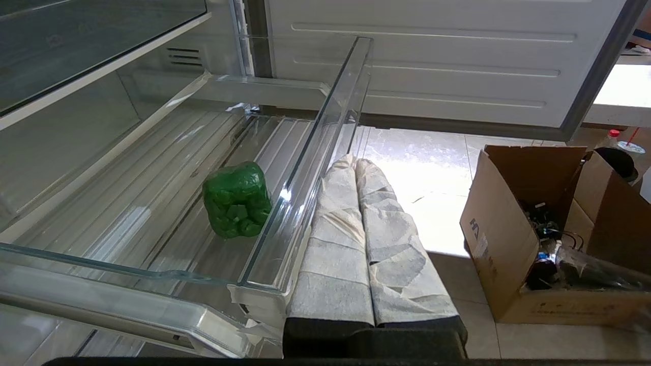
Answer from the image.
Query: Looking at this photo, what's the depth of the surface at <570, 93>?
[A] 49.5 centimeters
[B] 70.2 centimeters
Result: A
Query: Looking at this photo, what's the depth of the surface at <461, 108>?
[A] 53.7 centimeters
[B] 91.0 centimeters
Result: A
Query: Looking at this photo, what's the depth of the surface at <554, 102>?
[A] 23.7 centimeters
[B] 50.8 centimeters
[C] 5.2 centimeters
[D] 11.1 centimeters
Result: B
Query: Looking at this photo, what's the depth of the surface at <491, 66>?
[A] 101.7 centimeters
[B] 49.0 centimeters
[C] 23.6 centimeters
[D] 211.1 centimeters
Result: B
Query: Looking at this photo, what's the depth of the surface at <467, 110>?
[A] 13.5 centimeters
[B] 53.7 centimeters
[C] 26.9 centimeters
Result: B
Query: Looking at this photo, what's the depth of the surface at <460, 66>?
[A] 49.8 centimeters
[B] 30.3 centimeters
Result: A
